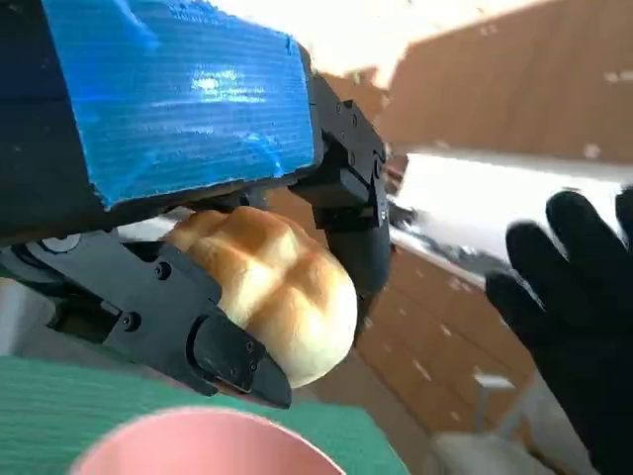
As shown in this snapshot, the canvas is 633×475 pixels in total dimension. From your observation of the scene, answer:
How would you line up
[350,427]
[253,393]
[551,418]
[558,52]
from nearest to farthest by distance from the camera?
[253,393] → [350,427] → [551,418] → [558,52]

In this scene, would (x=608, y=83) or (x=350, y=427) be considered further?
(x=608, y=83)

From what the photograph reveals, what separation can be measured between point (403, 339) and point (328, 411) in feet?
6.089

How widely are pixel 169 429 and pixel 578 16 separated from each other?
2.471 meters

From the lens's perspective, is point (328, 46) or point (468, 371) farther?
point (328, 46)

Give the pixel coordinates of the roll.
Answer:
(272, 287)

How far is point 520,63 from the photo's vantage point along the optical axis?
7.022 ft

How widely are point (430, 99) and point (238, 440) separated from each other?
2.910 metres

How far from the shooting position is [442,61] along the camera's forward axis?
109.87 inches

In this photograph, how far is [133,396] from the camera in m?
0.427

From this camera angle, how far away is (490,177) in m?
2.298

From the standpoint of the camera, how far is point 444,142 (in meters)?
2.585

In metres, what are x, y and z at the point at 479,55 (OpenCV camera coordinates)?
(1.052, -1.180, 2.467)

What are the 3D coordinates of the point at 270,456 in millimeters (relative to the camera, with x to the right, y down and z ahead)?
(-35, 170, 302)

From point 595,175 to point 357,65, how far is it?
8.393 feet

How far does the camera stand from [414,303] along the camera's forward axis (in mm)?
2301

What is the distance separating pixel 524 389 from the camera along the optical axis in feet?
4.991

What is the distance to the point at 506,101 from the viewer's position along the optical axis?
85.54 inches
